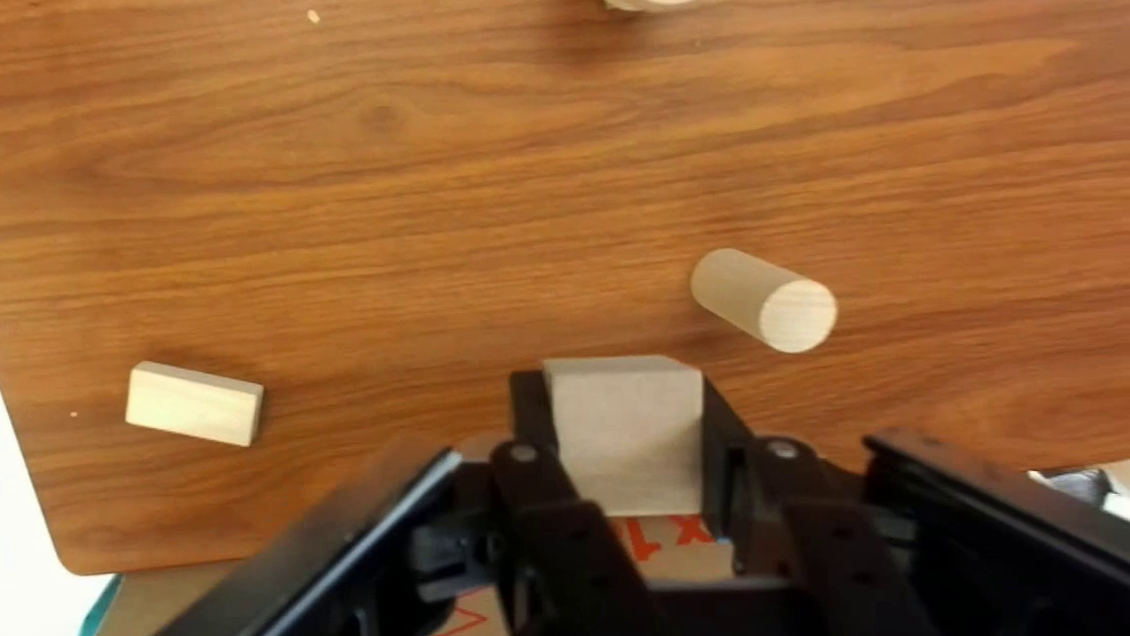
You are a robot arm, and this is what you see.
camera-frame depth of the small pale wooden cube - 16 centimetres
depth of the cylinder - 30 centimetres
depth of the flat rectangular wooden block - 36 centimetres
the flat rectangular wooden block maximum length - 7 centimetres
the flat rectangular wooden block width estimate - 3 centimetres
